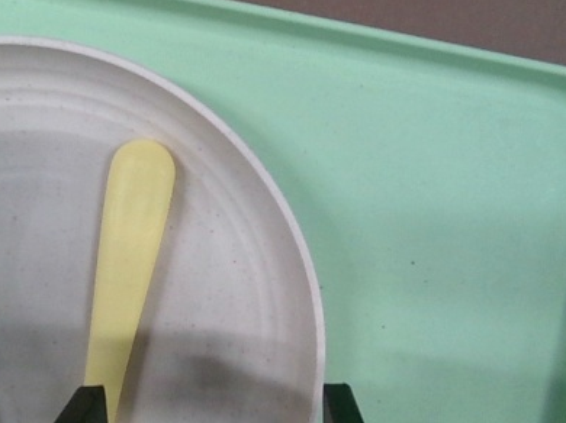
Q: So, is the fork at (125, 289) currently left of my fingers?
A: Yes.
Q: Is the miss distance between the gripper's straight path and the plate at (235, 333) greater than 3 cm?
A: No.
Q: Can you tell me whether moving the gripper 4.4 cm forward would leave its fingertips short of the fork at (125, 289)?
A: No.
